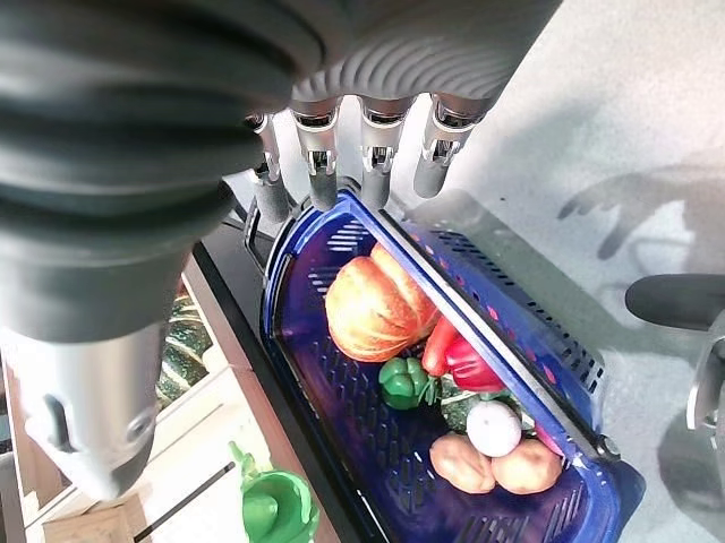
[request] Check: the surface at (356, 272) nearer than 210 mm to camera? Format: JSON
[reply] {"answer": false}
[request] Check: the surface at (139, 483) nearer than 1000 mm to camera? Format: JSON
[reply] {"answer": true}
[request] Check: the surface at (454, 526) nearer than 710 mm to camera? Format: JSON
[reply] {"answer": true}
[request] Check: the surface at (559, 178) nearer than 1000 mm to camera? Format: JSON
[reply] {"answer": true}
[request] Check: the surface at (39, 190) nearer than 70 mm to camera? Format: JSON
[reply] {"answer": true}
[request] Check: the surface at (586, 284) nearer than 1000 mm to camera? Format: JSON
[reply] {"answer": true}
